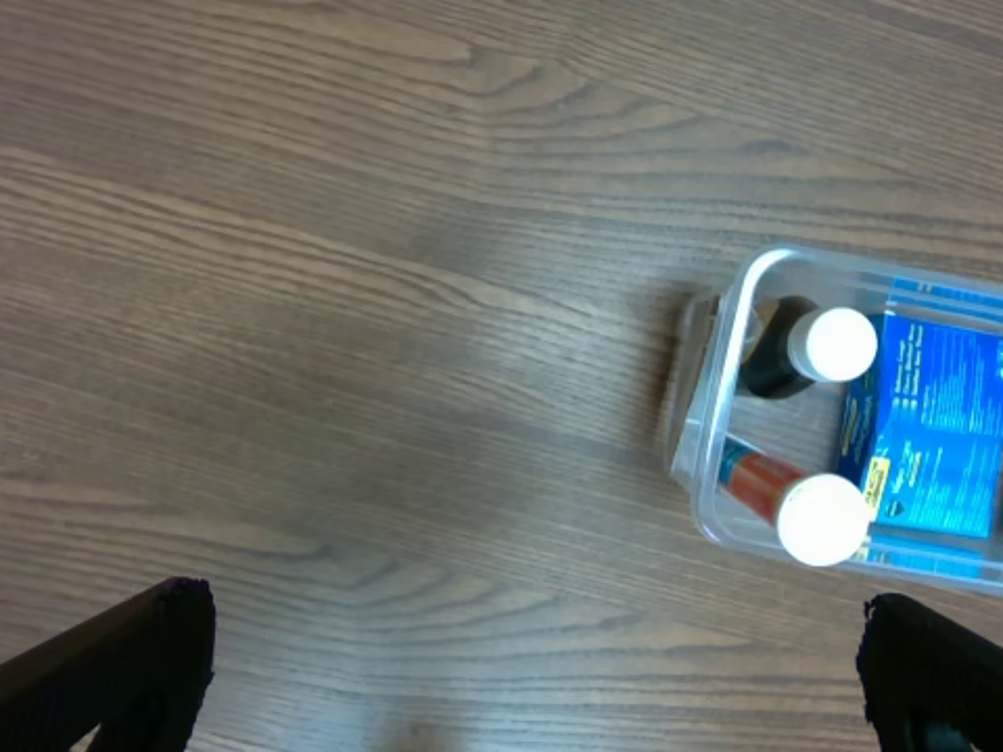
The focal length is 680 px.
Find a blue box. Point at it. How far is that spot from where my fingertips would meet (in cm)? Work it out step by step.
Where the fingertips would meet: pixel (529, 618), depth ≈ 9.5 cm
Blue box: pixel (930, 404), depth ≈ 35.5 cm
Ahead = object depth − fingertip depth = 35.5 − 9.5 = 26.0 cm
Right of the fingertips ≈ 20.9 cm
Down from the fingertips ≈ -2.0 cm
Distance = √(ahead² + right² + down²) = √(26.0² + 20.9² + (-2.0)²) = 33.4 cm
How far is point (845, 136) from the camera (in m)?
0.383
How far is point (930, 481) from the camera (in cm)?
35.6
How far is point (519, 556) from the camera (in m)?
0.376
